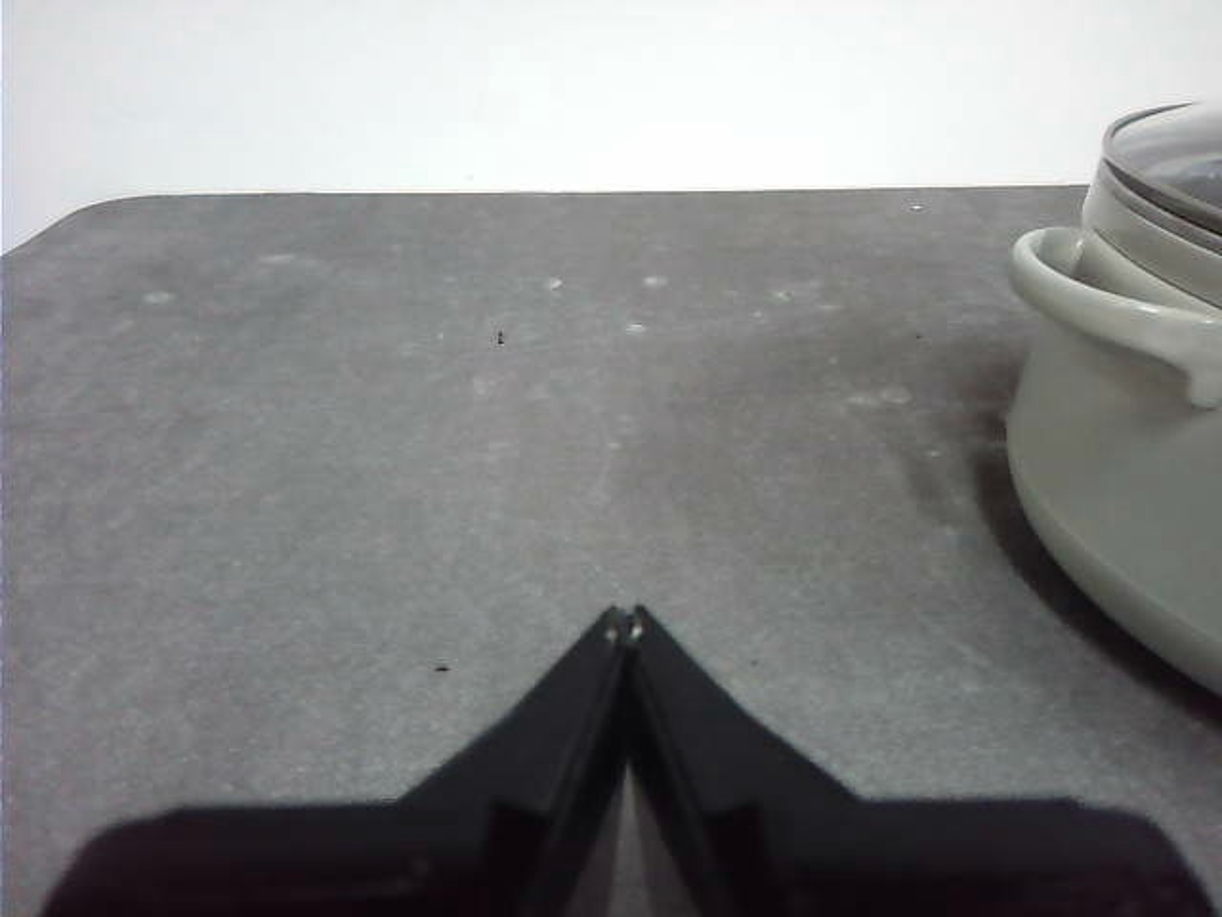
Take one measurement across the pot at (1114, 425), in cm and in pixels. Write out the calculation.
True span ≈ 17.4 cm
Edges: (1114, 125), (1114, 618)
Span in the image = 618 − 125 = 493 px
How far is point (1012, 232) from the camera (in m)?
0.64
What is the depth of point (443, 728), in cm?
26.2
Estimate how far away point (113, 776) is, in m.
0.25
